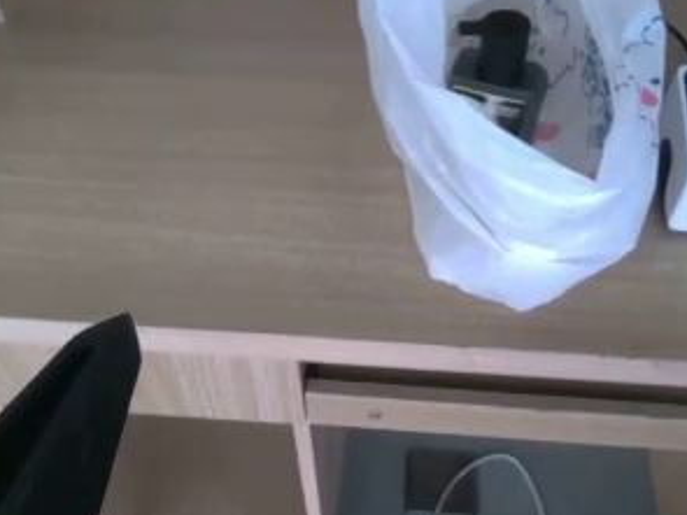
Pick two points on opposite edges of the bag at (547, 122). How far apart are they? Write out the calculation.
True span ≈ 14.9 cm
Edge pixels: (385, 122), (657, 122)
Span in the image = 657 - 385 = 272 px
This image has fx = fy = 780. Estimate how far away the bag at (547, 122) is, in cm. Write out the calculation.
Distance = focal length × true span / span in the image = 780 × 14.9 / 272 = 42.7 cm
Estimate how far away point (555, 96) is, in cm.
57.2
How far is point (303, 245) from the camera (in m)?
0.518
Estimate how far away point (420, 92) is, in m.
0.401
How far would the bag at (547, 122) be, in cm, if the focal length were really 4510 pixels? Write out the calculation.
Distance = focal length × true span / span in the image = 4510 × 14.9 / 272 = 247.1 cm
